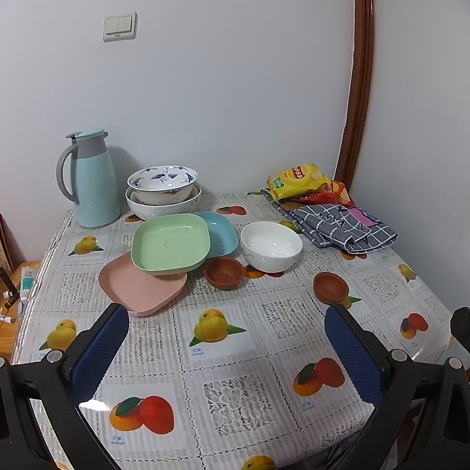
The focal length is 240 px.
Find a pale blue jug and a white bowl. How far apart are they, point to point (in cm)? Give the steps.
Pale blue jug: at (92, 170), depth: about 45.7 cm
White bowl: at (270, 246), depth: about 49.2 cm
Difference across the image: about 43.5 cm
Depth difference = 49.2 - 45.7 = 3.5 cm
Straight-line distance = sqrt(difference across the image^2 + depth difference^2) = sqrt(43.5^2 + 3.5^2) = 43.6 cm
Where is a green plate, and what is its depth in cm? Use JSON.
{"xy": [170, 244], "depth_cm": 44.0}
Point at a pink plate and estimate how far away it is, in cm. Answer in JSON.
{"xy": [142, 292], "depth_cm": 37.7}
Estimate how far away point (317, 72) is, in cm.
59.6
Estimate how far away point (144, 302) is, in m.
0.360
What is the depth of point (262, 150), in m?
0.711
